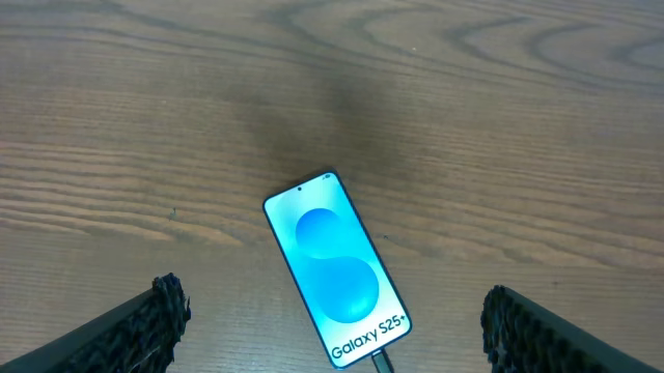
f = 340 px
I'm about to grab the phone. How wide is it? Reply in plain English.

I'd put it at 0.074m.

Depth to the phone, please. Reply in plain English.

Its depth is about 0.282m.

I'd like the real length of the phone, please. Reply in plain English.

Roughly 0.155m at its longest.

